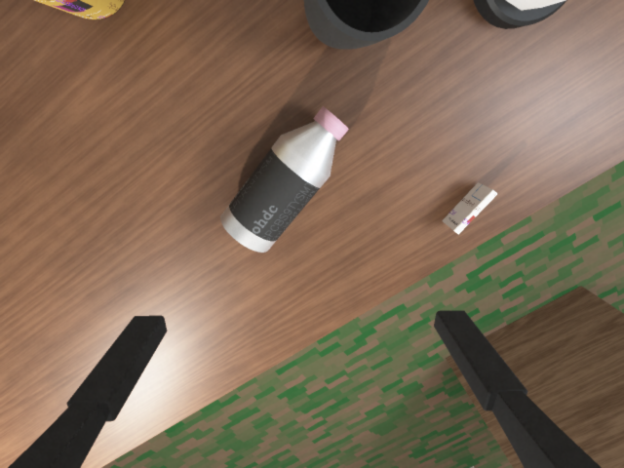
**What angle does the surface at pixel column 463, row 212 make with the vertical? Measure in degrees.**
1

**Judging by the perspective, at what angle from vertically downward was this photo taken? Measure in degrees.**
26

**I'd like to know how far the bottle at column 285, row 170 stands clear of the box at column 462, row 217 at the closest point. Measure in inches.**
6.0

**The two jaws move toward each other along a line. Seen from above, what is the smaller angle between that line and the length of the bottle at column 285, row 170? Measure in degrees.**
51

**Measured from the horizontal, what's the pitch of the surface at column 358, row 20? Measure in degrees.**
0

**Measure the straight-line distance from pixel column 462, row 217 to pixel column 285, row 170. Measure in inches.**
7.9

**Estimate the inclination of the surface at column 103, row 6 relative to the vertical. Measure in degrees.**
0

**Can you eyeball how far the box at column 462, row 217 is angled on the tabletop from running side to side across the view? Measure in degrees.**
53

